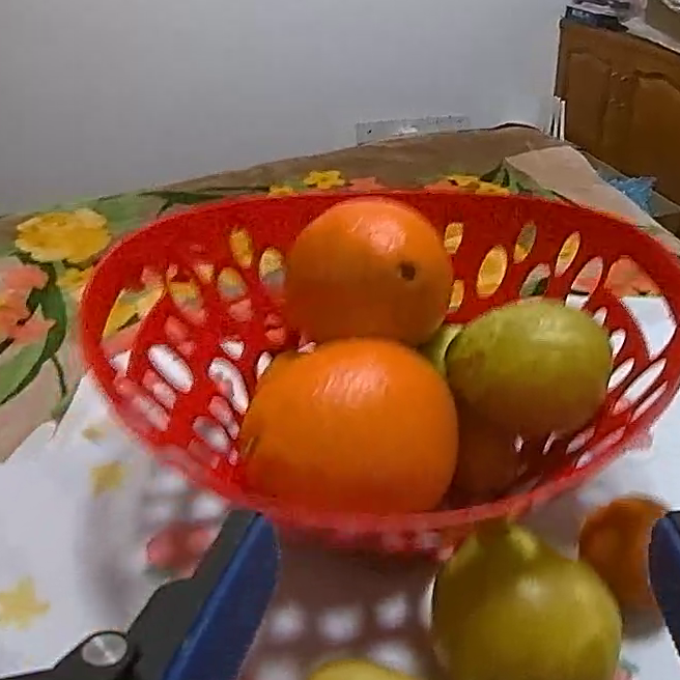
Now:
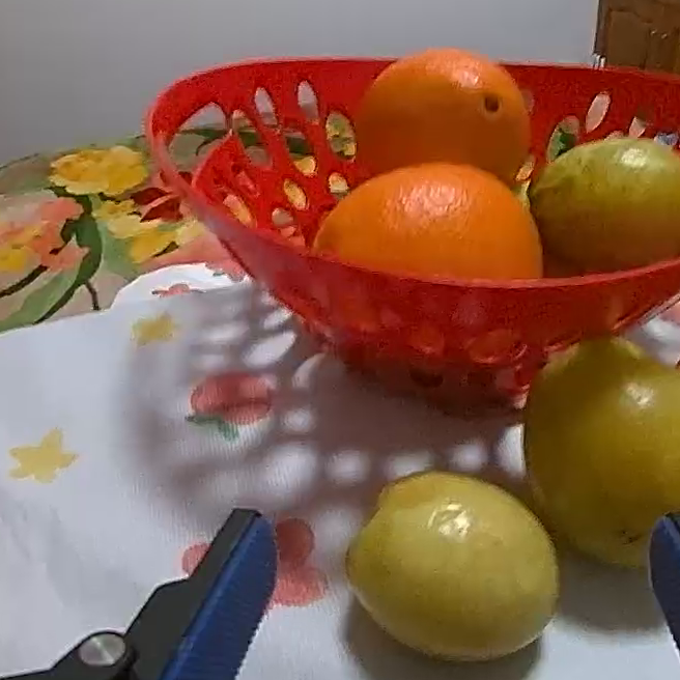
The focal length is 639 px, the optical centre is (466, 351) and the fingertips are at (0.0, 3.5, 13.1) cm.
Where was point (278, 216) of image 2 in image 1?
[217, 367]
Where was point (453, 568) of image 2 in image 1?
out of view
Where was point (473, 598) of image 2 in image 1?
out of view
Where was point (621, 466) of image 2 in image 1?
[508, 664]
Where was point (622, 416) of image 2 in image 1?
[512, 614]
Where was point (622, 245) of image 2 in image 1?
[534, 413]
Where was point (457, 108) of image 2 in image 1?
[376, 277]
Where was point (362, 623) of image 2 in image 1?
out of view
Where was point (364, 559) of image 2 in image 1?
out of view
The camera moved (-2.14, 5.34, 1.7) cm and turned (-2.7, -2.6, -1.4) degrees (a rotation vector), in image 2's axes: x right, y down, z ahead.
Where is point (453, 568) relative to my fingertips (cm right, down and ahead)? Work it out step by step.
Match in image 1: out of view, so can't triangulate
Depth ≈ 14.1 cm
Right of the camera ≈ -0.3 cm
Down from the camera ≈ 5.0 cm
Offset = (right, down, depth) - fingertips = (-0.3, 5.0, 14.1) - (0.0, 3.5, 13.1) = (-0.3, 1.5, 1.0) cm
Would the fingertips close on that exact spot? maybe
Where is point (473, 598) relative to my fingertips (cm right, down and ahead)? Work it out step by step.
Match in image 1: out of view, so can't triangulate
Depth ≈ 13.9 cm
Right of the camera ≈ 0.1 cm
Down from the camera ≈ 5.7 cm
Offset = (right, down, depth) - fingertips = (0.1, 5.7, 13.9) - (0.0, 3.5, 13.1) = (0.1, 2.2, 0.8) cm
Would the fingertips close on that exact spot? no
